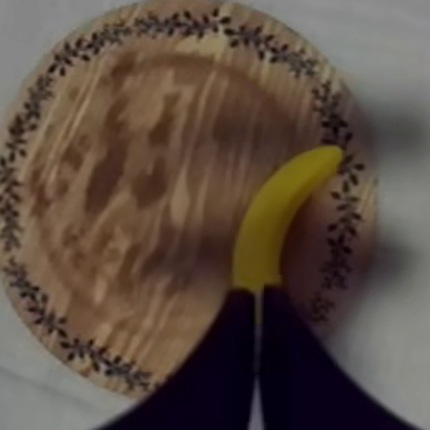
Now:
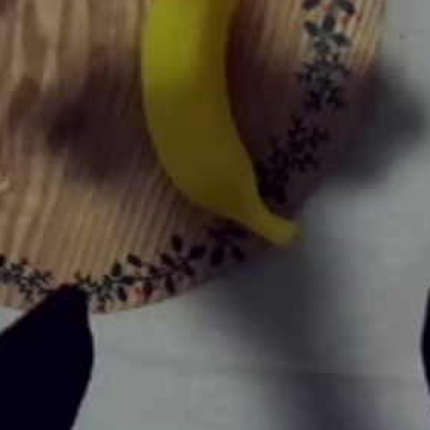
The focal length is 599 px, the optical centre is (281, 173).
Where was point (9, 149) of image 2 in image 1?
[138, 291]
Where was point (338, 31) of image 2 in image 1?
[346, 245]
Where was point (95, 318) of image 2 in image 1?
hidden
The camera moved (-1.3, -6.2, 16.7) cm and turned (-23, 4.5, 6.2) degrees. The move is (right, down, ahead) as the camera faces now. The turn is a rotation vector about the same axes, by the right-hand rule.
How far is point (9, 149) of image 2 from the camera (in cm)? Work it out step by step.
Same point in image 1: (138, 291)
Lens distortion: too large to triangulate
Estimated depth ≈ 25.6 cm
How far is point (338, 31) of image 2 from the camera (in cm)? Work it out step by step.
Same point in image 1: (346, 245)
Lens distortion: small
Corrected for the turn = (346, 245) rotated by (23, -4.5, -6.2) degrees = (294, -5)
Disparity in x = 294 − 338 = -44 px
Pixels from centre = 294 − 281 = 13 px
Depth = (focal length × move right − pixels from centre × move ahead) / disparity = (599 × (-1.3) − 13 × 16.7) / (-44) = (-778.7 − 217.1) / (-44) = -995.8 / (-44) = 22.6 cm
